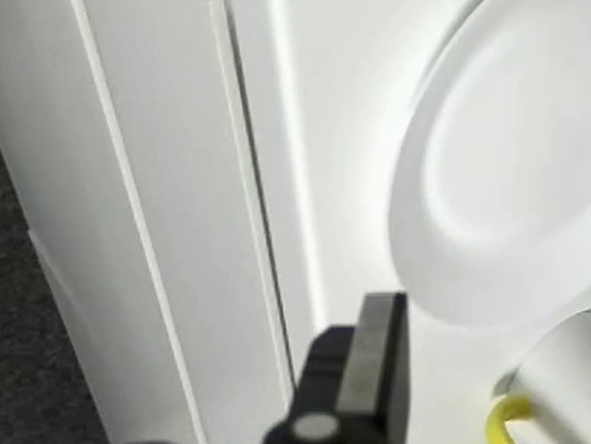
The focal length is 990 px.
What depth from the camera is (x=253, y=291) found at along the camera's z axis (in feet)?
1.565

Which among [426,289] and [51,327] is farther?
[51,327]

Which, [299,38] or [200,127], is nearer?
[299,38]

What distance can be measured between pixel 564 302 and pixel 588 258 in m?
0.024

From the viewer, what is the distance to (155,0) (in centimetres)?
42.7

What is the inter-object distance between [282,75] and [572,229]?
188 mm

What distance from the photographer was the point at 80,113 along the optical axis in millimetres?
676

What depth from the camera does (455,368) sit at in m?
0.466

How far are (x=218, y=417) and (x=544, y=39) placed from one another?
416mm

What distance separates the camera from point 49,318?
1.528 metres

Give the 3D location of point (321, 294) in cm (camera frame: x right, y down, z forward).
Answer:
(1.1, 2.8, 39.1)

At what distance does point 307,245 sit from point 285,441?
0.261 metres

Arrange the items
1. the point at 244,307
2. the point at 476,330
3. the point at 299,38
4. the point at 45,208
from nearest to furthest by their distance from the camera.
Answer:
the point at 299,38 → the point at 476,330 → the point at 244,307 → the point at 45,208

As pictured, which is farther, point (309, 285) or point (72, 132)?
point (72, 132)

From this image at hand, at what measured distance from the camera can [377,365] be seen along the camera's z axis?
0.131m

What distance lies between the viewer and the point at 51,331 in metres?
1.540

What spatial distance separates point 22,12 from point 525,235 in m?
0.420

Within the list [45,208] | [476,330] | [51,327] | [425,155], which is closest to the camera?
[425,155]

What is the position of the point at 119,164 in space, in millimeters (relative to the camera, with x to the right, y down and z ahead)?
(-104, -36, 637)

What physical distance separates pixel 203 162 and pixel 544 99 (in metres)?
0.163

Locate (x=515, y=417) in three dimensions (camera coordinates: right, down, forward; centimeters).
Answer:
(11.0, 9.8, 48.7)

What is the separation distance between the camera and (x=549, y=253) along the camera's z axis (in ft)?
1.470

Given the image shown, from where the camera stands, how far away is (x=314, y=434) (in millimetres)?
112
